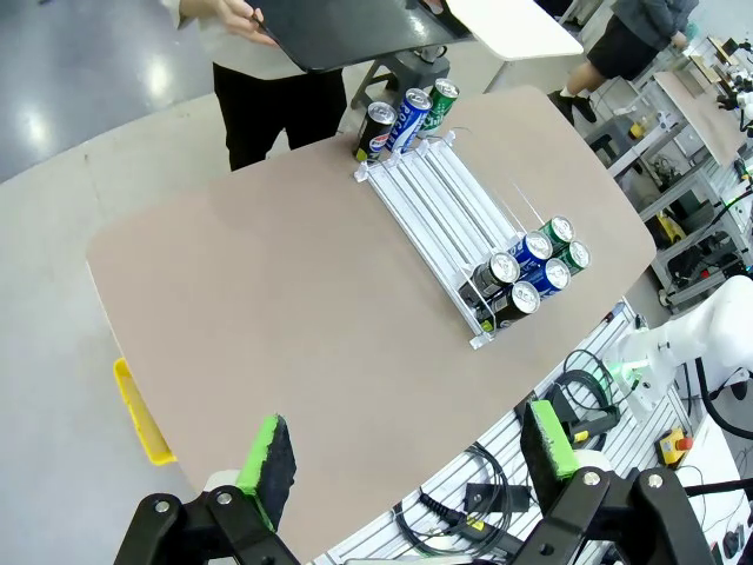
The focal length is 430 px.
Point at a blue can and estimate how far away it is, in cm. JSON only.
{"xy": [532, 252], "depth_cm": 63.5}
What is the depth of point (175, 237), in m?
0.620
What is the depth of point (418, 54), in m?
1.716
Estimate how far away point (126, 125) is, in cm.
161.1
